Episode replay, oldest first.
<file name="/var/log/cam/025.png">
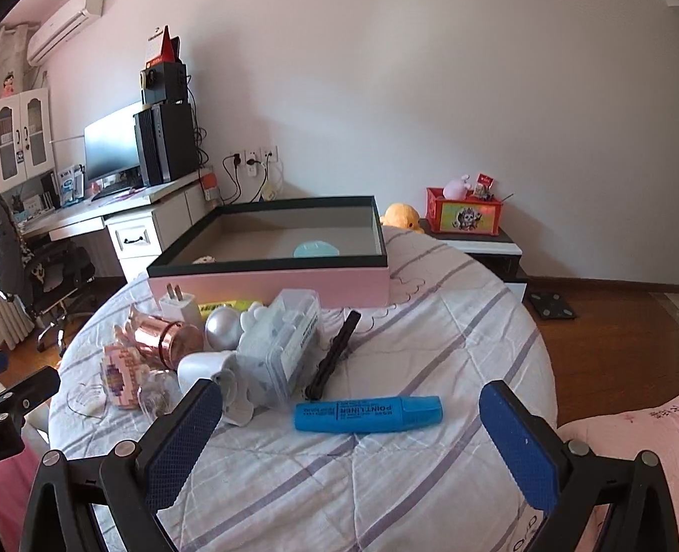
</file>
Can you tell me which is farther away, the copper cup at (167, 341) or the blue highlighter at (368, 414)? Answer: the copper cup
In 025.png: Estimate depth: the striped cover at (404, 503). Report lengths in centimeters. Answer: 14.0 centimeters
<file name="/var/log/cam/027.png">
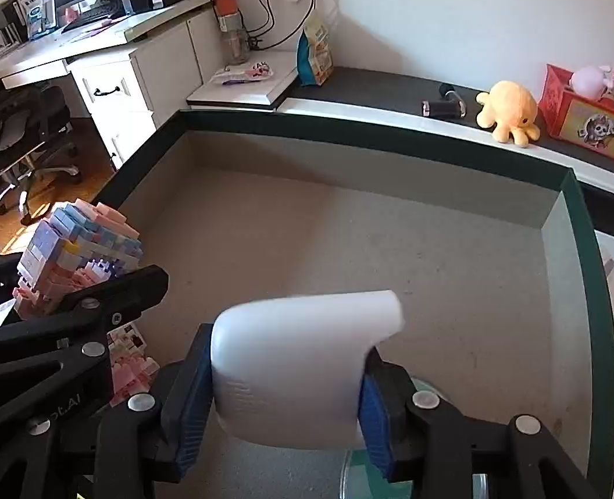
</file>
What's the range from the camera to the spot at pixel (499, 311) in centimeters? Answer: 18.2 centimeters
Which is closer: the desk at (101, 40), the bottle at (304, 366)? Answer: the bottle
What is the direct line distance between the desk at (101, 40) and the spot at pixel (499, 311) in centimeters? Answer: 106.0 centimeters
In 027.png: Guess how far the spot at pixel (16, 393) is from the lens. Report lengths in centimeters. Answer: 6.9 centimeters
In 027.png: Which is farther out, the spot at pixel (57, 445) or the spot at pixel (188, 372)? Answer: the spot at pixel (188, 372)
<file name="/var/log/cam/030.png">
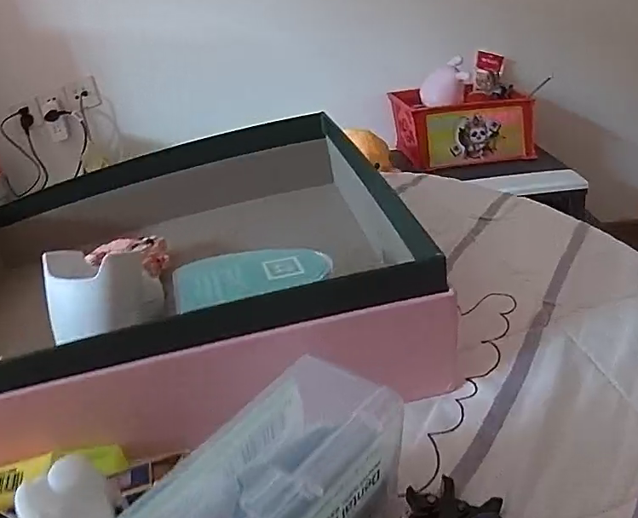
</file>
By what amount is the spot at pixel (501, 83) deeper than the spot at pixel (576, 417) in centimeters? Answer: 116.8 centimeters
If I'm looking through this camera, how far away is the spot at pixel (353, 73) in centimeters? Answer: 133.0 centimeters
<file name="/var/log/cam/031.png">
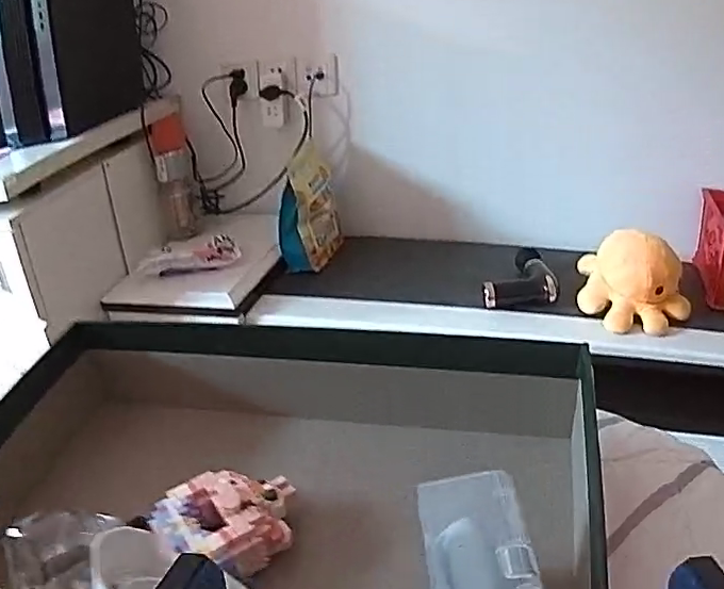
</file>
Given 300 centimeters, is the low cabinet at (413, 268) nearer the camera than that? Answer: yes
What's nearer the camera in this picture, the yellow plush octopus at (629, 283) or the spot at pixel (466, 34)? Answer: the yellow plush octopus at (629, 283)
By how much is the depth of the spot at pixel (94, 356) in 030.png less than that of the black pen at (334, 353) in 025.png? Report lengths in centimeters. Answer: 7.7 centimeters
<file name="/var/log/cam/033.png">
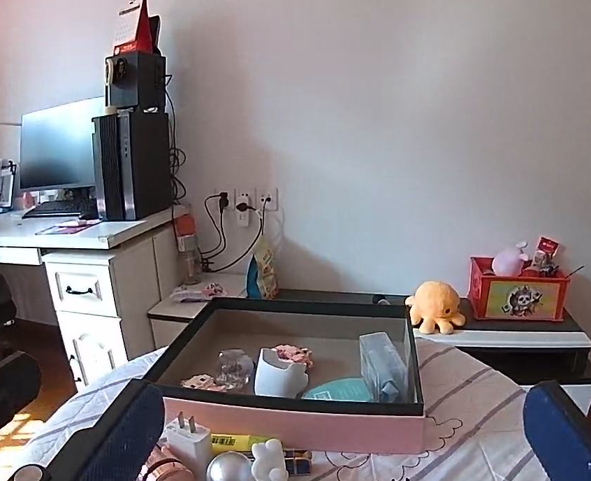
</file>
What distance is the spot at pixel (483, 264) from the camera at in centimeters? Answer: 145.3 centimeters
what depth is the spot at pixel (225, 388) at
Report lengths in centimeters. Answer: 45.6 centimeters
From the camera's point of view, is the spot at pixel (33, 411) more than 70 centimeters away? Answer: yes
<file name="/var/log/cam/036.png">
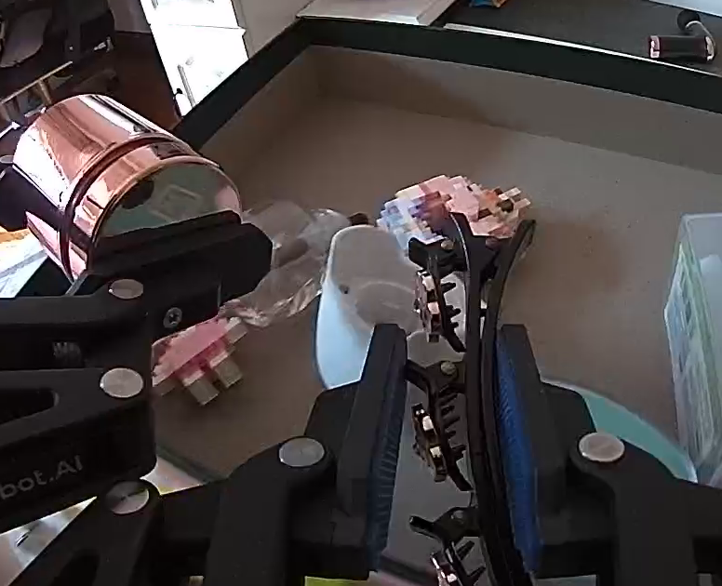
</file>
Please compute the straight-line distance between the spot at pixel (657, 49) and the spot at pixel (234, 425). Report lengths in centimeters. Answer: 95.9 centimeters
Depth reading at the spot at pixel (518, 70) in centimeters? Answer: 26.1 centimeters
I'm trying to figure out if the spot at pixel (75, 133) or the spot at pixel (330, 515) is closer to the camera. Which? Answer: the spot at pixel (330, 515)
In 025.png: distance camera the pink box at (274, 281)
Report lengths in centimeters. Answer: 31.3 centimeters
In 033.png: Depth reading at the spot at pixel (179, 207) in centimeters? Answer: 164.1 centimeters
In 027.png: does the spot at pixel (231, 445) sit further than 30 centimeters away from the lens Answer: no
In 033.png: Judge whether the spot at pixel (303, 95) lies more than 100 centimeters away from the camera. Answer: yes
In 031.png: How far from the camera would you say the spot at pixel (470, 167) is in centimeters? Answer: 128.4 centimeters
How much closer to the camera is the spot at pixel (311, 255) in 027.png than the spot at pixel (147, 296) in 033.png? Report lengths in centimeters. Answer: 119.7 centimeters
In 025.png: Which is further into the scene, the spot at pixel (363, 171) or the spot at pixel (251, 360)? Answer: the spot at pixel (363, 171)
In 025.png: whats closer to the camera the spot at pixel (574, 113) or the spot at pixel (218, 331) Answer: the spot at pixel (218, 331)
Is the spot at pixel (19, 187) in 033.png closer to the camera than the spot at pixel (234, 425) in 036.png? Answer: no
